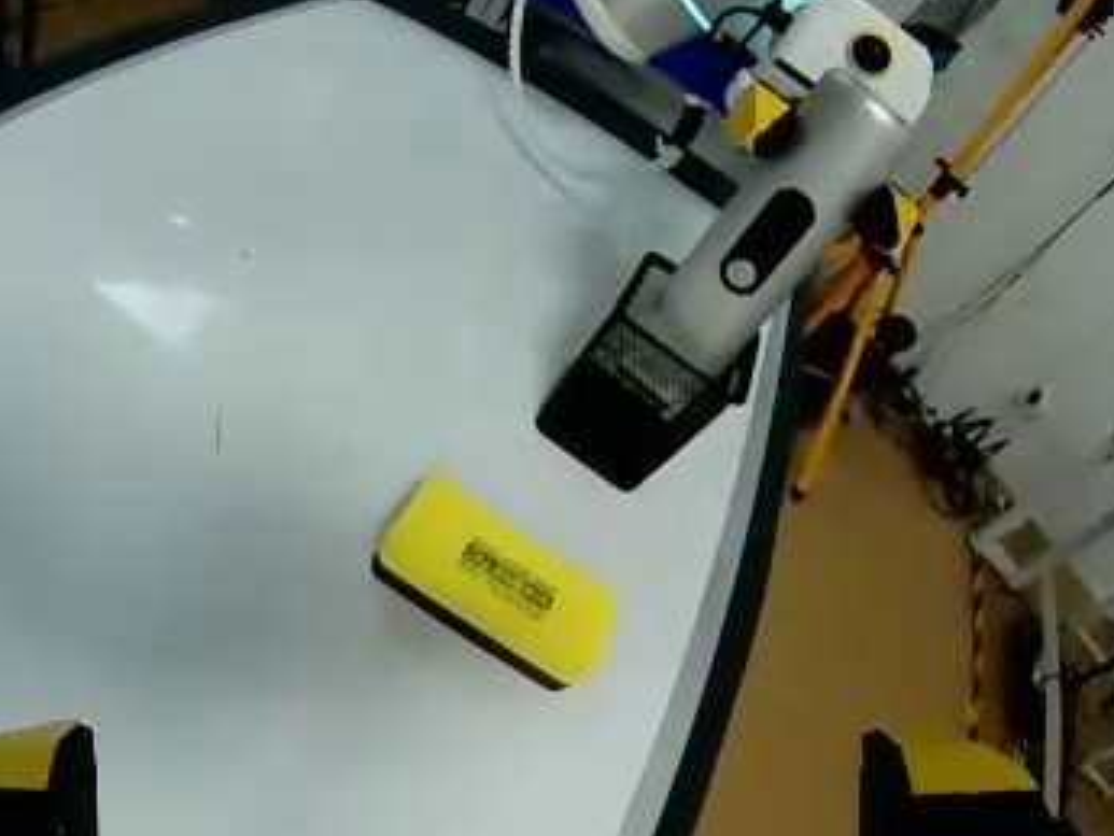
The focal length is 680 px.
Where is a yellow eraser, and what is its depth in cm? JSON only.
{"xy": [515, 598], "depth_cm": 29.2}
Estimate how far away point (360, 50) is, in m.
0.573
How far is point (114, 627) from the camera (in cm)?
24.1
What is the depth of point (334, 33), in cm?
57.9
